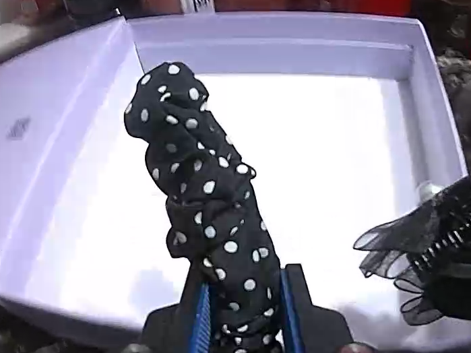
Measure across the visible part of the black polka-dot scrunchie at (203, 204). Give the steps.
Actual span ≈ 2.6 cm
Edges: (167, 234), (257, 203)
Span in the image = sqrt((257 - 167)^2 + (234 - 203)^2) = 95 px
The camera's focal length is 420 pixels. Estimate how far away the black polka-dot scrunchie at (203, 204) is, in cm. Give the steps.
Distance from the camera = focal length * actual span / span in the image = 420 * 2.6 / 95 = 11.5 cm
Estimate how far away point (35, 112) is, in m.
0.253
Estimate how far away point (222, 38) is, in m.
0.305
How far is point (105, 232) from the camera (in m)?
0.249
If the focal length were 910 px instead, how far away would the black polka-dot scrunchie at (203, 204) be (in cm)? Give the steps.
Distance from the camera = focal length * actual span / span in the image = 910 * 2.6 / 95 = 24.9 cm
